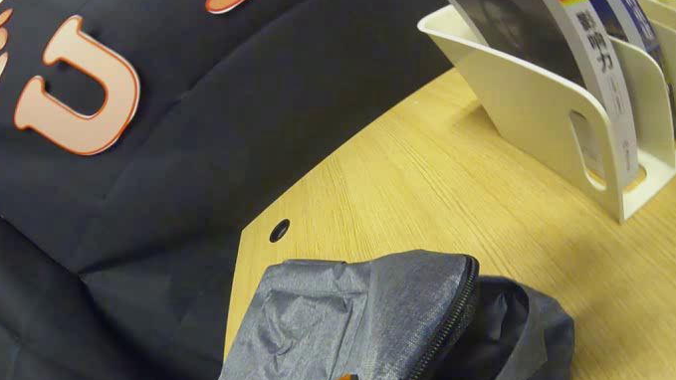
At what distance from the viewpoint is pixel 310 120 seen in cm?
66.2

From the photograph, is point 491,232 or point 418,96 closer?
point 491,232

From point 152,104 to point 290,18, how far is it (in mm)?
322

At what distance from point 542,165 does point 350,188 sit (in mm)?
313

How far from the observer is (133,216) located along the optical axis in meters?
0.678

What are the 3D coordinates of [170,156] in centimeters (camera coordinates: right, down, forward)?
(-36.1, -9.7, 62.7)

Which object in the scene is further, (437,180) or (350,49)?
(350,49)

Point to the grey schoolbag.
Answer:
(356, 321)

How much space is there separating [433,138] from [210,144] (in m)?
0.445

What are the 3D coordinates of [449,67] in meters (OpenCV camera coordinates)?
(0.239, -0.324, 0.640)

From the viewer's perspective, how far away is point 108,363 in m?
0.577

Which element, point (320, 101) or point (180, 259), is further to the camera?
point (180, 259)

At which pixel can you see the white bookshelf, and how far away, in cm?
[565, 121], 19.5 cm

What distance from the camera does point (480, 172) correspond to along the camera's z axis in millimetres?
361

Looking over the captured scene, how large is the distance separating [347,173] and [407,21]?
0.385m

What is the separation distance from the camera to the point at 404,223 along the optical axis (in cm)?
38.5

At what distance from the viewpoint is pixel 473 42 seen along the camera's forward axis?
1.063 feet

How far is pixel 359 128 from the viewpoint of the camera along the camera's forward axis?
0.697m

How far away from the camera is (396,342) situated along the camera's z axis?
0.110m
